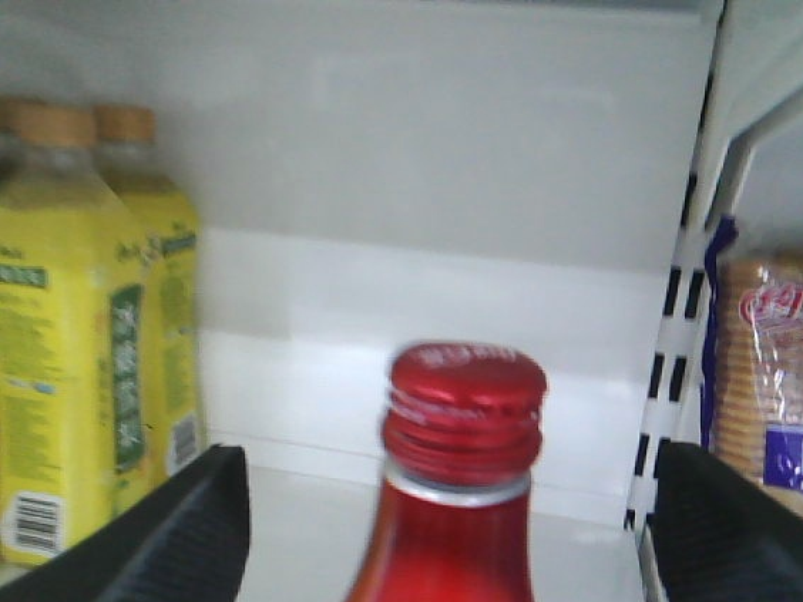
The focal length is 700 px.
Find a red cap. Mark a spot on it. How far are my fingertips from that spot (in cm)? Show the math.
Where the fingertips would meet: pixel (455, 498), depth ≈ 12.0 cm
Red cap: pixel (462, 420), depth ≈ 10.9 cm
Forward = object depth - fingertip depth = 10.9 - 12.0 = -1.1 cm
Right of the fingertips ≈ 0.1 cm
Down from the fingertips ≈ -1.5 cm
Straight-line distance = √(forward² + right² + down²) = √((-1.1)² + 0.1² + (-1.5)²) = 1.9 cm
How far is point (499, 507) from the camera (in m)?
0.115
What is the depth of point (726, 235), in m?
0.322
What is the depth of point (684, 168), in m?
0.358
